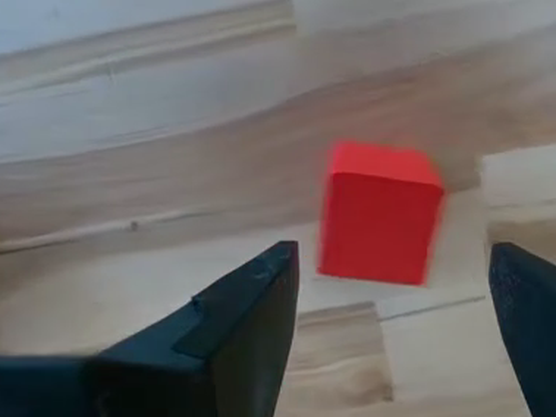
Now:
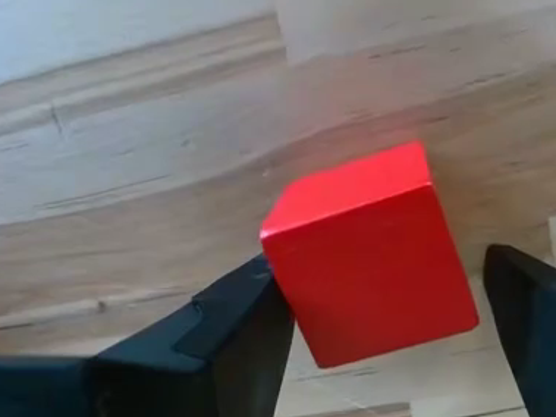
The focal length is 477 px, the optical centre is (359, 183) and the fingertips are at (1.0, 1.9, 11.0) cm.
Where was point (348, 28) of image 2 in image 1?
[344, 11]
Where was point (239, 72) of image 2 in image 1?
[260, 41]
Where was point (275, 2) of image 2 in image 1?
out of view
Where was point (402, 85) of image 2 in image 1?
[382, 55]
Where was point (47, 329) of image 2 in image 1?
[87, 245]
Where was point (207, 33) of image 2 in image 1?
[235, 10]
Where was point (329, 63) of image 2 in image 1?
[328, 37]
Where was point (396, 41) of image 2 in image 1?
[379, 23]
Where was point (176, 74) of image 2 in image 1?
[209, 40]
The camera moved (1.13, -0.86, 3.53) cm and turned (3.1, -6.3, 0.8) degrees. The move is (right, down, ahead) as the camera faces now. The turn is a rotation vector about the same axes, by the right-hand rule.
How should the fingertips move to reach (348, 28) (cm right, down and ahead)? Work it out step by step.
In image 1: (344, 11)
Lens distortion: small
With the camera's turn undone = (344, 11) rotated by (-3.1, 6.3, -0.8) degrees = (394, 39)
Disparity in x = 394 − 348 = 46 px
Pixels from centre = 394 − 359 = 35 px
Depth = (focal length × move right − pixels from centre × move ahead) / disparity = (477 × 1.13 − 35 × 3.53) / 46 = (539.01 − 123.55) / 46 = 415.46 / 46 = 9.0 cm
Right of the camera = (x − centre x) × depth / focal length = (348 − 359) × 9.0 / 477 = -0.2 cm
Down from the camera = (y − centre y) × depth / focal length = (28 − 183) × 9.0 / 477 = -2.9 cm
From the fingertips = (right, down, depth) − fingertips = (-0.2, -2.9, 9.0) − (1.0, 1.9, 11.0) = (-1.2, -4.8, -2.0) cm
Would closing now pinch that exact spot? no
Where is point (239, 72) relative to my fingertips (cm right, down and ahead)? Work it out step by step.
In image 1: (260, 41)
Lens distortion: small
With the camera's turn undone = (260, 41) rotated by (-3.1, 6.3, -0.8) degrees = (313, 72)
Disparity in x = 313 − 239 = 74 px
Pixels from centre = 313 − 359 = -46 px
Depth = (focal length × move right − pixels from centre × move ahead) / disparity = (477 × 1.13 − (-46) × 3.53) / 74 = (539.01 − (-162.38)) / 74 = 701.39 / 74 = 9.5 cm
Right of the camera = (x − centre x) × depth / focal length = (239 − 359) × 9.5 / 477 = -2.4 cm
Down from the camera = (y − centre y) × depth / focal length = (72 − 183) × 9.5 / 477 = -2.2 cm
From the fingertips = (right, down, depth) − fingertips = (-2.4, -2.2, 9.5) − (1.0, 1.9, 11.0) = (-3.4, -4.1, -1.5) cm
Would closing now pinch that exact spot? no
